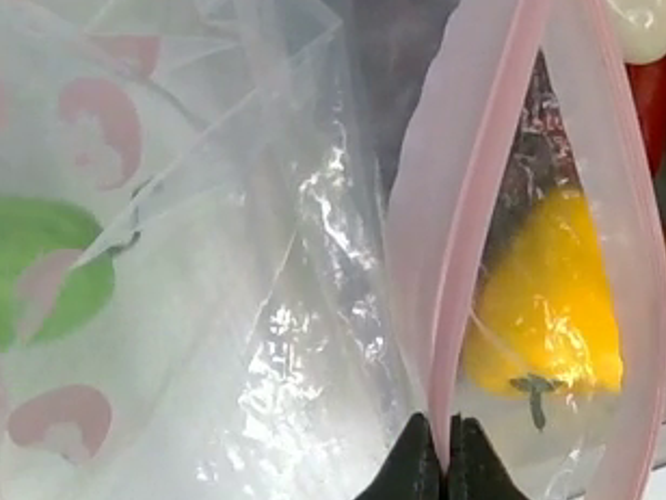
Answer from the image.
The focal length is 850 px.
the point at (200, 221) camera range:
34.2 cm.
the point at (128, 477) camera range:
33.9 cm.
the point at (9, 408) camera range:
32.6 cm.
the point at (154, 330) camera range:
34.1 cm.
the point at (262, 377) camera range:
35.2 cm.
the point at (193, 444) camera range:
34.5 cm.
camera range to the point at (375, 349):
35.4 cm.
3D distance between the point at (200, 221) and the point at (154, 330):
4.6 cm.
